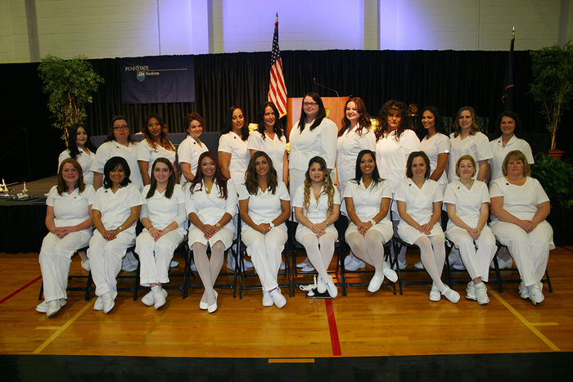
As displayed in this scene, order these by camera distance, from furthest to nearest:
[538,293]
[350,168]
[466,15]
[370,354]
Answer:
[466,15] > [350,168] > [538,293] > [370,354]

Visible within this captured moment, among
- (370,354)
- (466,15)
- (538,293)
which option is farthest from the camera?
(466,15)

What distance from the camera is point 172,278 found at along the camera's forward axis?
4.35 metres

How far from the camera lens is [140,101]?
9023 millimetres

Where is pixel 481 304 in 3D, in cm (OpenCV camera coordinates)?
(161, 94, 357)

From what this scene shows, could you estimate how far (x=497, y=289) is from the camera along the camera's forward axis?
390cm

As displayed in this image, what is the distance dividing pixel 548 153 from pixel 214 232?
6.94 metres

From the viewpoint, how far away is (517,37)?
29.1 ft

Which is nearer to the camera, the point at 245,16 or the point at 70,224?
the point at 70,224

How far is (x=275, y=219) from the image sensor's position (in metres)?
3.98

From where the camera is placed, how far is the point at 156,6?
29.3ft

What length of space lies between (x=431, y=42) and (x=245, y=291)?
709cm

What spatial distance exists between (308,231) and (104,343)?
185 centimetres

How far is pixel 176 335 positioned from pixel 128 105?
717 centimetres

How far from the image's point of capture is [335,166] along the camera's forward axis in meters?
4.80

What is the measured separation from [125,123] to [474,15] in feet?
24.6

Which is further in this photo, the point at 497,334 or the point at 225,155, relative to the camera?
the point at 225,155

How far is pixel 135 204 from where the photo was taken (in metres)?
3.94

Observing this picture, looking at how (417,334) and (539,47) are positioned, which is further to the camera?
(539,47)

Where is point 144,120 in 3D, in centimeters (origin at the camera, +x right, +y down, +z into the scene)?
(-304, -151, 923)

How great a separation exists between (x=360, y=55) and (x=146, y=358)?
7366 mm

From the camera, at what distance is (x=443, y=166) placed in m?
4.38

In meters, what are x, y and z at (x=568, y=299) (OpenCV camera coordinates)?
(2.38, 0.92, 3.64)
